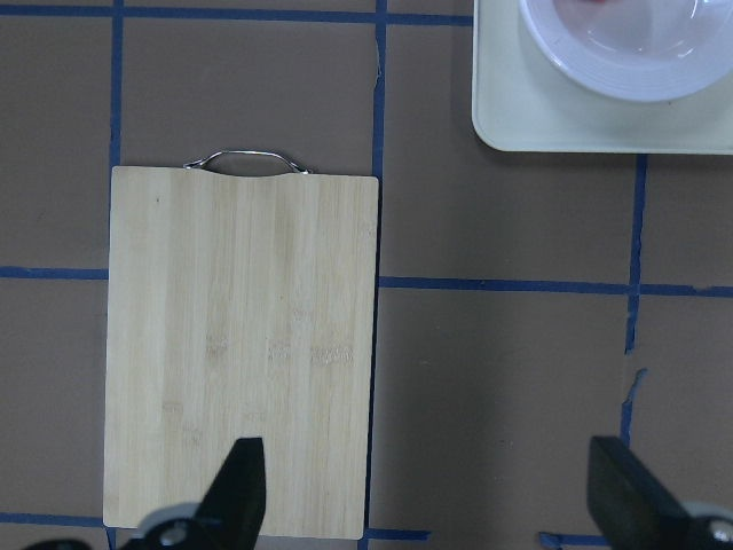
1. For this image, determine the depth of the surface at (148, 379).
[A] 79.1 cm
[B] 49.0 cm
B
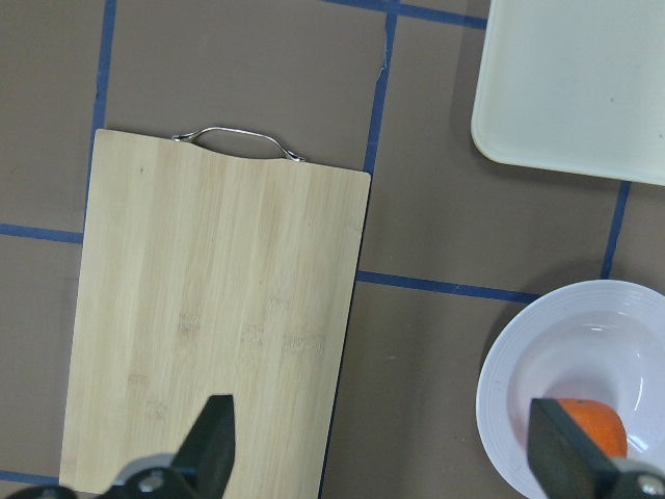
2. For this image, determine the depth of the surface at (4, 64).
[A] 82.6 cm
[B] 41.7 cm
B
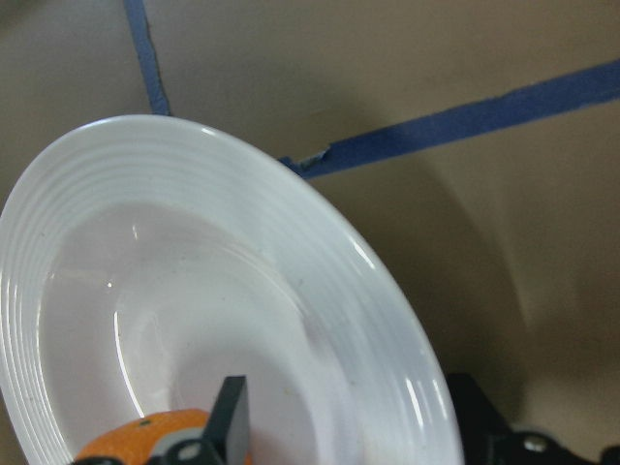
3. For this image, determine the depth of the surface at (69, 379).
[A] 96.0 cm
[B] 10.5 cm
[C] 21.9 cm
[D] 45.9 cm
C
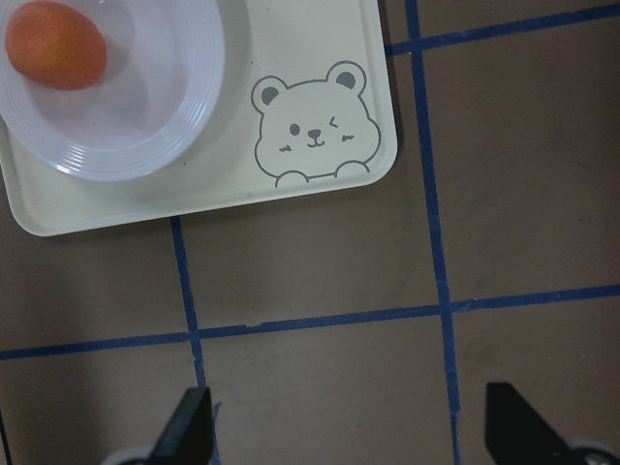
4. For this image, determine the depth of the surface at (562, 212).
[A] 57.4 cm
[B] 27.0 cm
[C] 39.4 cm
C
